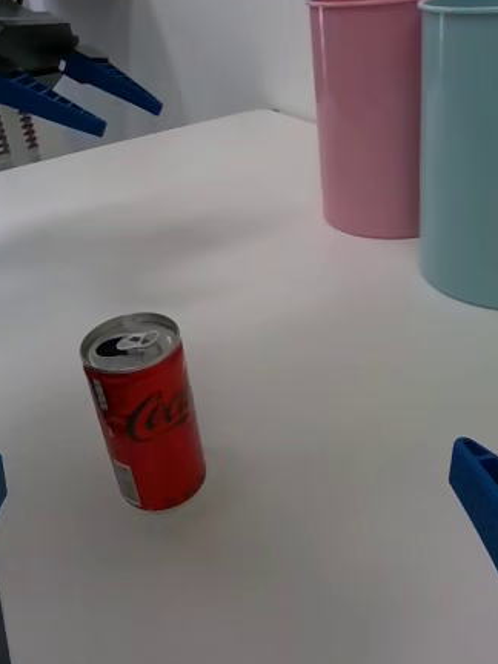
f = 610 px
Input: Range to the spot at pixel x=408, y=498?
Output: Roughly 33.6 centimetres.
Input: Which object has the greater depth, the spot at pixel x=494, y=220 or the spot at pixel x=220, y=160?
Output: Farther: the spot at pixel x=220, y=160
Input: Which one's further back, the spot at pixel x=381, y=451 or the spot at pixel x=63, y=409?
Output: My answer is the spot at pixel x=63, y=409.
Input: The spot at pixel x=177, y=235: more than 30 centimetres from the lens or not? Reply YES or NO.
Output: YES
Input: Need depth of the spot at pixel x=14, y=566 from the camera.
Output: 32.0 centimetres or so.
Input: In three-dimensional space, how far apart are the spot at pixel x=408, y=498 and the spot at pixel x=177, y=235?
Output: Around 41.4 centimetres, point to point.
